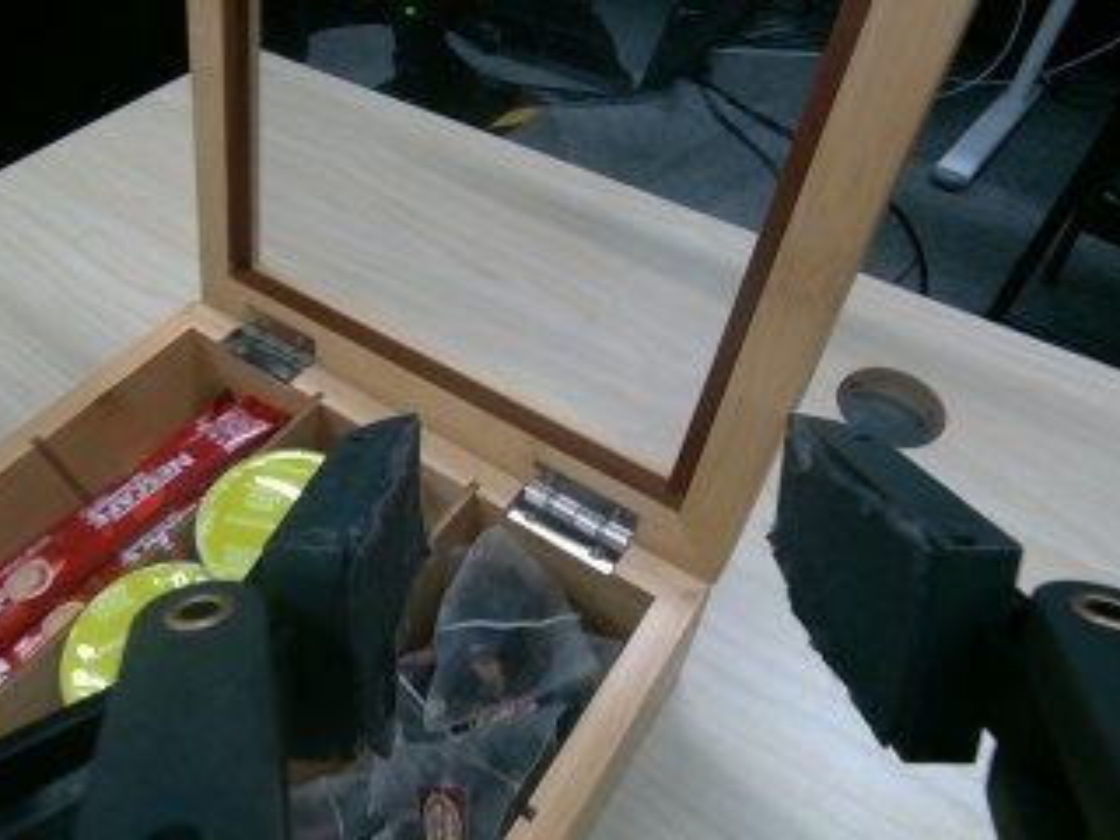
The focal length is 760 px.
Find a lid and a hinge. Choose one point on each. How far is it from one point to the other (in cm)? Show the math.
Lid: pixel (547, 309), depth ≈ 23.4 cm
Hinge: pixel (582, 523), depth ≈ 23.7 cm
Offset across the image ≈ 6.7 cm
Depth offset = 23.7 − 23.4 = 0.3 cm
Straight-line distance = √(offset across the image² + depth offset²) = √(6.7² + 0.3²) = 6.7 cm
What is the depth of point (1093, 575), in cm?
30.3
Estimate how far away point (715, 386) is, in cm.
20.2
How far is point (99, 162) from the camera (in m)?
0.50
